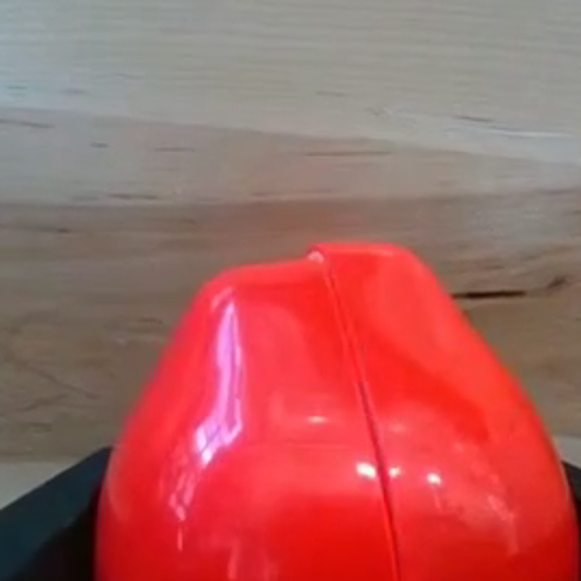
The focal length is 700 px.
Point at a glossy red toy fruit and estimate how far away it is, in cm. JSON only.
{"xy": [341, 540], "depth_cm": 6.8}
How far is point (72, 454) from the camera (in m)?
0.117
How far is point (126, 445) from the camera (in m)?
0.080
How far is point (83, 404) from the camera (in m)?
0.115
